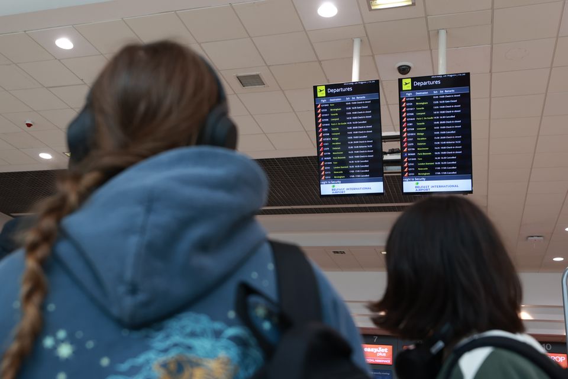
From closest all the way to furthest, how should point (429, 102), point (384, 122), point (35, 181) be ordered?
point (429, 102) → point (384, 122) → point (35, 181)

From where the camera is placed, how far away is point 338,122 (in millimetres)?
4062

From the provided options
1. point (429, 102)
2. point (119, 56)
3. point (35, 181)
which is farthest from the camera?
point (35, 181)

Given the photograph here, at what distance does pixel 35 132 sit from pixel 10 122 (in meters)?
0.29

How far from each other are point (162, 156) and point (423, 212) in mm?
780

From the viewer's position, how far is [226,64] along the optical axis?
4711 millimetres

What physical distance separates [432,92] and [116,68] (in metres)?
3.42

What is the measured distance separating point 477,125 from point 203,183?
5.34 meters

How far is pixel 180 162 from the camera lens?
0.68 metres

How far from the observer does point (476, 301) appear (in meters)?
1.19

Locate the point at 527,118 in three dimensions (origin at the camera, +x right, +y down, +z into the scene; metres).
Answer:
(2.31, -0.67, 5.38)

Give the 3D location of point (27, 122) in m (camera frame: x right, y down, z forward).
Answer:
(-2.74, -0.72, 6.04)

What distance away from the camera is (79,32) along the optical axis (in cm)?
434

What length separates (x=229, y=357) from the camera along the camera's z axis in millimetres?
641

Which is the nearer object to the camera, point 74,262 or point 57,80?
point 74,262

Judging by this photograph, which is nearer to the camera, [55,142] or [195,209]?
[195,209]

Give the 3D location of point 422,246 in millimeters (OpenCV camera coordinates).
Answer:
(307, 125, 1252)

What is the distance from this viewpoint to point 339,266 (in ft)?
39.6

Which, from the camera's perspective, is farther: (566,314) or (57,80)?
(57,80)

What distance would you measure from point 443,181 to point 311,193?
460cm

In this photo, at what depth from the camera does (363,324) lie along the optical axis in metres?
12.2

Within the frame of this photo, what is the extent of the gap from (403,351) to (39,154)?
6.76 meters

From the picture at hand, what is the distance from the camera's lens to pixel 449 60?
4551mm
